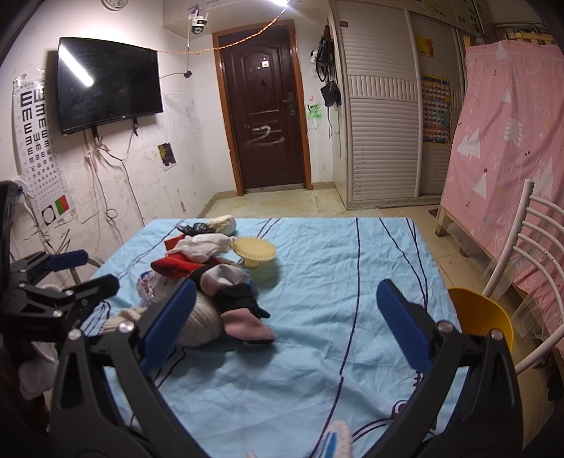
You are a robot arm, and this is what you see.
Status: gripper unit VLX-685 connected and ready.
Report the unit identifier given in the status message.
The unit identifier is VLX-685.
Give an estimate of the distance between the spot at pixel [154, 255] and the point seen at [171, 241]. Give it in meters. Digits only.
0.11
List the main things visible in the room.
A television, an eye chart, a door, a tall cabinet, a pink curtain, a metal-framed chair, a yellow bin, a blue cloth and a pile of fabric items are visible.
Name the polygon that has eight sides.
An octagon
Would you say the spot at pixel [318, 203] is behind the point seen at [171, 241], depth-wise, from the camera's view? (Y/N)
Y
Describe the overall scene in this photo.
A room with white walls and a tiled floor is seen over a surface covered in a light blue cloth with dark wavy lines, where a pile of socks and other fabric items sits on the left. A dark door and a tall cabinet stand at the back, with a television on the left wall and a pink curtain on the right. Black gripper parts with blue pads show in the foreground.
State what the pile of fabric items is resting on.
The pile is on the light blue cloth with dark wavy lines.
